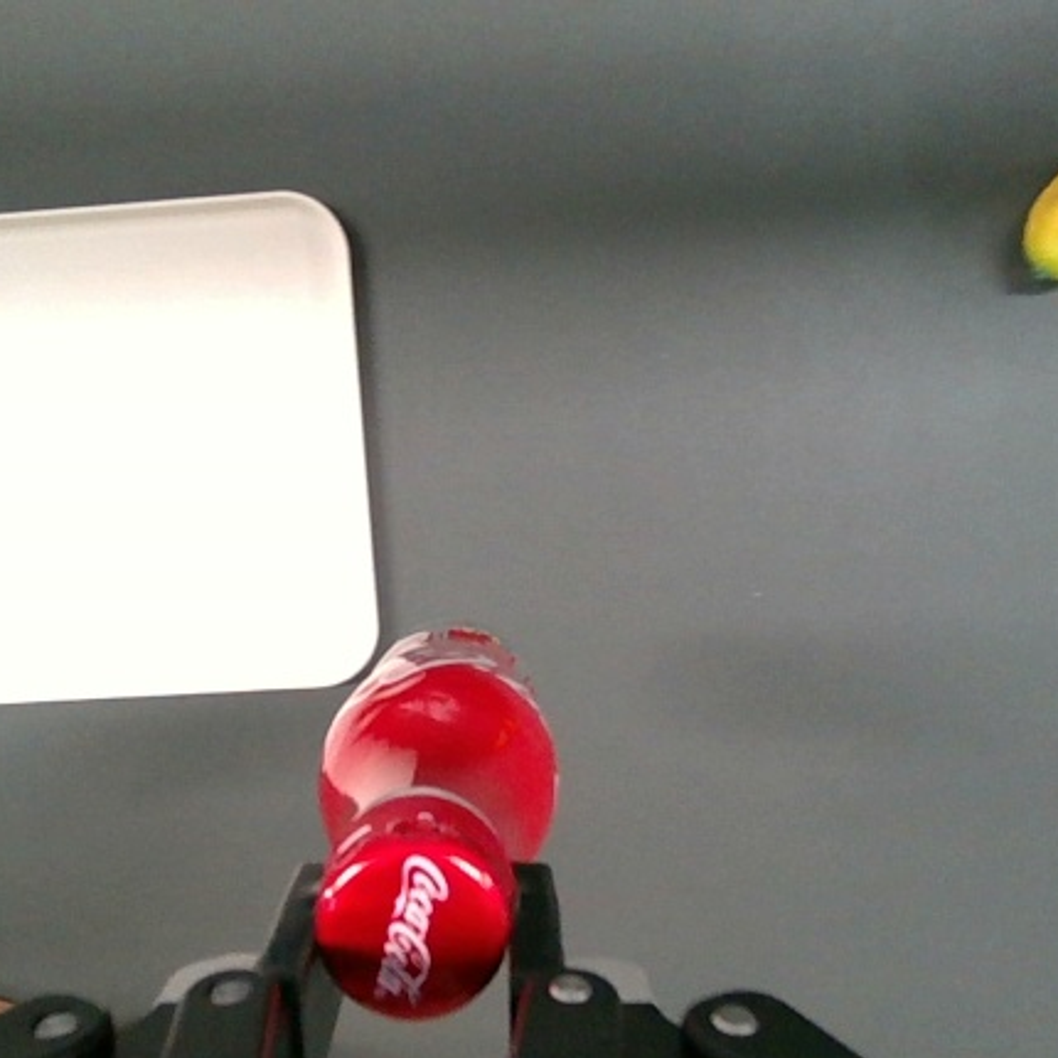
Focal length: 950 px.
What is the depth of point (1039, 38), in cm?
48.5
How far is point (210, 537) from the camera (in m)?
0.529
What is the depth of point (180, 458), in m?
0.524
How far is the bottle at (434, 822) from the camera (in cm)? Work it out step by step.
Physical span ≈ 4.1 cm
Edges: (324, 819), (548, 826)
Span in pixels = √((548 − 324)² + (826 − 819)²) = 224 px
Depth = focal length × physical span ÷ span in pixels = 950 × 4.1 ÷ 224 = 17.4 cm
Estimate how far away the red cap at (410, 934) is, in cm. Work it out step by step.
Physical span ≈ 3.0 cm
Edges: (390, 1015), (445, 795)
Span in pixels = √((445 − 390)² + (1015 − 795)²) = 227 px
Depth = focal length × physical span ÷ span in pixels = 950 × 3.0 ÷ 227 = 12.6 cm
